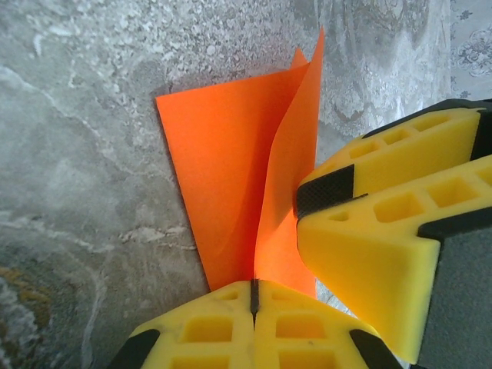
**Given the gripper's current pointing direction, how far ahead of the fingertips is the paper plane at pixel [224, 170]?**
About 0.013 metres.

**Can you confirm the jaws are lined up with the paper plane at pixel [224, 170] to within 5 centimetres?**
Yes.

